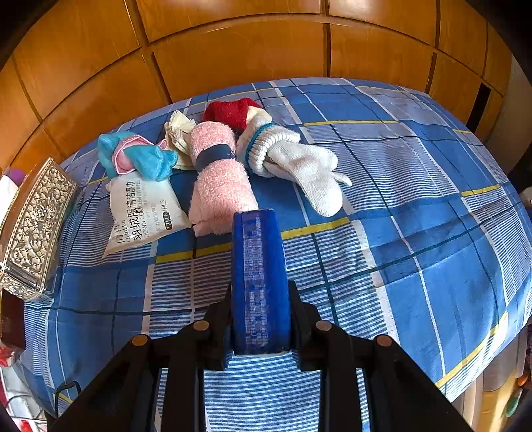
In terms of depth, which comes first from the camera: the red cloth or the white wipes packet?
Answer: white wipes packet
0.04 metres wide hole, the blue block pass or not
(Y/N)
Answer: Y
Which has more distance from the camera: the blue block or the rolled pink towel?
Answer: rolled pink towel
